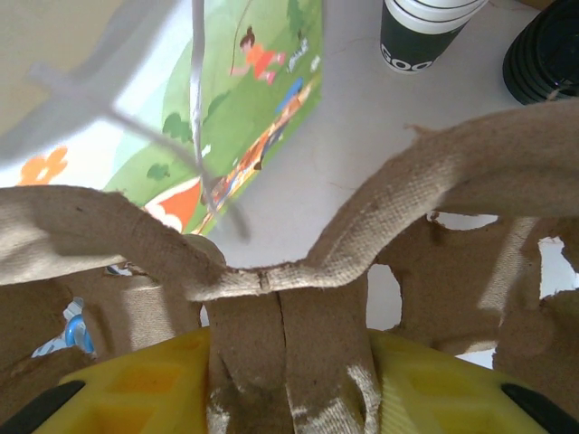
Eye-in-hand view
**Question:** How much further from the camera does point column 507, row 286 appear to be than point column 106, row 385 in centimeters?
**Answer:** 3 cm

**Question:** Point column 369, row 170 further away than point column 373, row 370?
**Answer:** yes

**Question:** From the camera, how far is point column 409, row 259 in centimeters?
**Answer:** 9 cm

